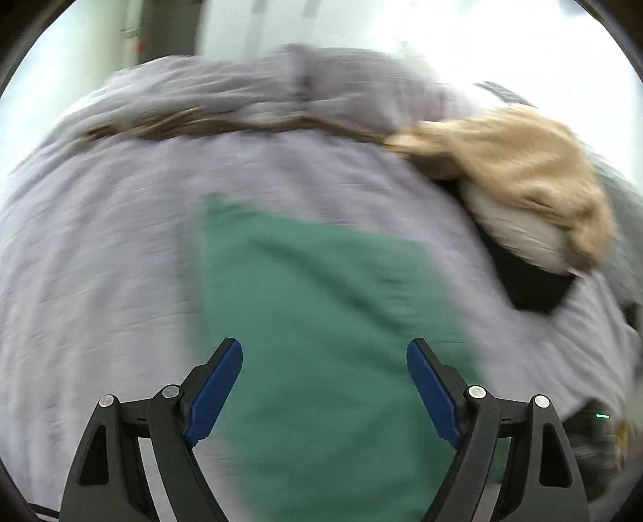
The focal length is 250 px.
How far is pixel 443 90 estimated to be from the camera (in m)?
0.467

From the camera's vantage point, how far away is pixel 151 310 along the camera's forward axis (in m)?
0.192

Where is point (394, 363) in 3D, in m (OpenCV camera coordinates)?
(0.069, 0.088, 0.220)

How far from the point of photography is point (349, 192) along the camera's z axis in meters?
0.371

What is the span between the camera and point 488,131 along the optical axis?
31.6 centimetres

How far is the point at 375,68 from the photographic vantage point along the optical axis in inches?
17.43

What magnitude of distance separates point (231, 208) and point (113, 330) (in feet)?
0.635

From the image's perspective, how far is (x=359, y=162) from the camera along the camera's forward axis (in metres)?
0.422

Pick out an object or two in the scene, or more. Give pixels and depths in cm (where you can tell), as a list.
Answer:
- lavender bed cover (101, 261)
- green garment (322, 313)
- beige knit sweater (523, 177): 28.5 cm

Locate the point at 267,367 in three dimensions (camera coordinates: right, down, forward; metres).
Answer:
(-0.047, 0.081, 0.197)

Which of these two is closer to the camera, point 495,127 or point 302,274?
point 302,274

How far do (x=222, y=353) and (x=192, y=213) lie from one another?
9.04 inches

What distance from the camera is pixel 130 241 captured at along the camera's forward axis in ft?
0.725

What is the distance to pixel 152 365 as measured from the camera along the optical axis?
0.169 metres

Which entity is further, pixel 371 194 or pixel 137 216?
pixel 371 194

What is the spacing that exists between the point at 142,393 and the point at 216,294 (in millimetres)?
121

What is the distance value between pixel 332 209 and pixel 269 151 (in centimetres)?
16.6

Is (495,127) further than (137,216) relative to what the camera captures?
Yes
